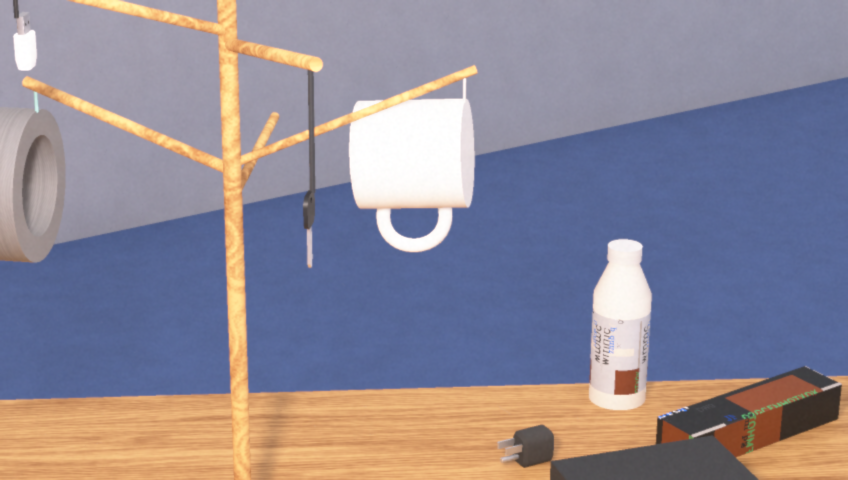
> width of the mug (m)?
0.09 metres
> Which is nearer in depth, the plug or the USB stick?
The USB stick
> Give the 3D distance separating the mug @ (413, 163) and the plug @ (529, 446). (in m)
0.34 metres
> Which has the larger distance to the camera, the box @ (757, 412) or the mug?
The box
